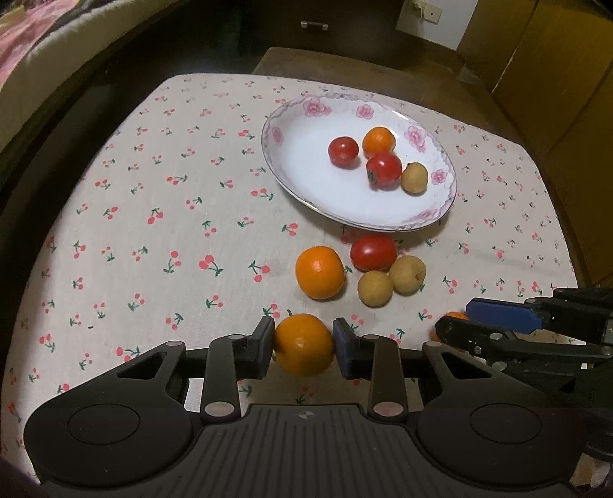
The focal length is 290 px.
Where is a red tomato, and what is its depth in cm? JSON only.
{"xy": [372, 252], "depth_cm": 20.5}
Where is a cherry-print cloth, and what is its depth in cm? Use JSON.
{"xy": [153, 229], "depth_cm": 21.0}
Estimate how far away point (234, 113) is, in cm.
29.5
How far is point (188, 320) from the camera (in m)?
0.184
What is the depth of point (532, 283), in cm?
23.8
